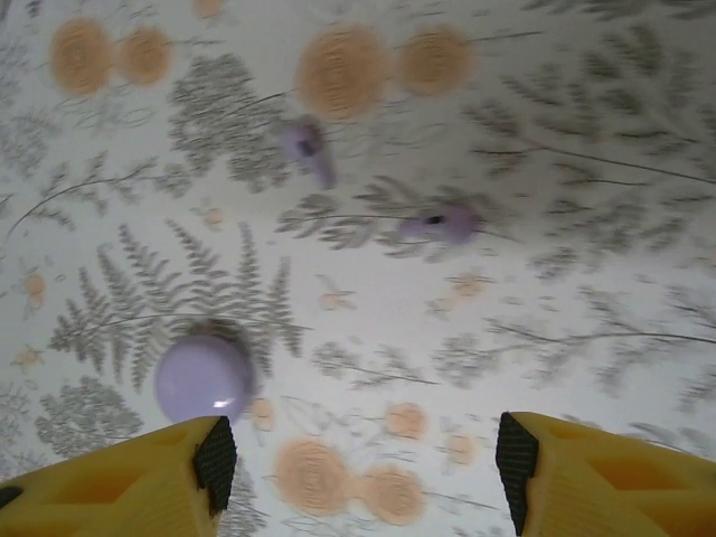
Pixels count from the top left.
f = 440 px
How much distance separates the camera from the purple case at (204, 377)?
About 0.21 m.

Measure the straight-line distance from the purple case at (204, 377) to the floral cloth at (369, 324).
Approximately 0.08 m.

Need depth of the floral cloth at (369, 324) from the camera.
Roughly 0.20 m from the viewpoint.

